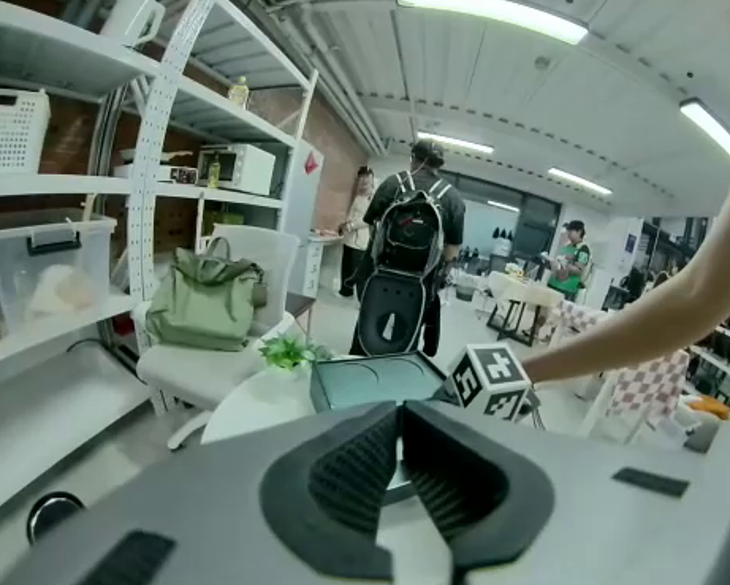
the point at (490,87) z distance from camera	1.93 meters
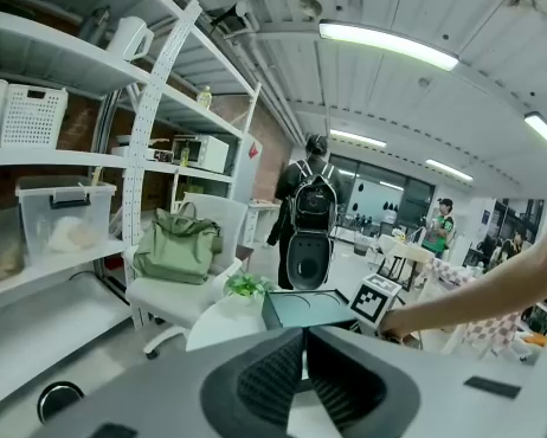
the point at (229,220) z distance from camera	1.05 meters
